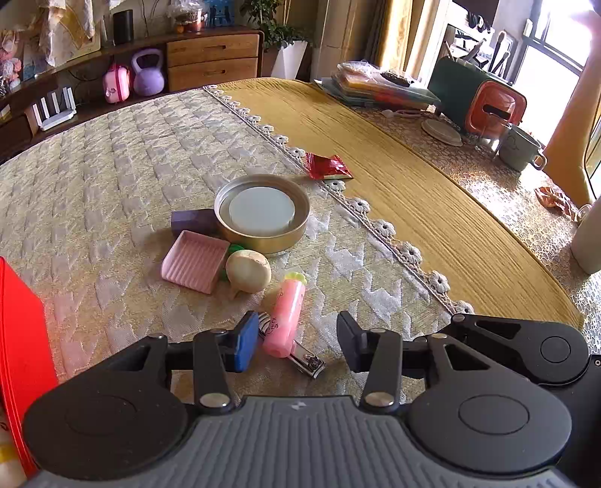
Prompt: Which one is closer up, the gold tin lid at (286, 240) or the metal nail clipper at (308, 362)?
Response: The metal nail clipper

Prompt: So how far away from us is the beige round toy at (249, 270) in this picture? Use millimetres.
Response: 180 mm

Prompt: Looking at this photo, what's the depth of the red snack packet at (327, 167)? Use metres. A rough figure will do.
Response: 0.27 m

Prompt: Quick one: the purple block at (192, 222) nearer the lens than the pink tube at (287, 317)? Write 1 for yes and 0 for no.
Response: 0

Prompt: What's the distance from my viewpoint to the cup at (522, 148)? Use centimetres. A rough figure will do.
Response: 38 cm

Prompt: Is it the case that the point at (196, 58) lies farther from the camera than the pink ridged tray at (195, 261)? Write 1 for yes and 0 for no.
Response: 1

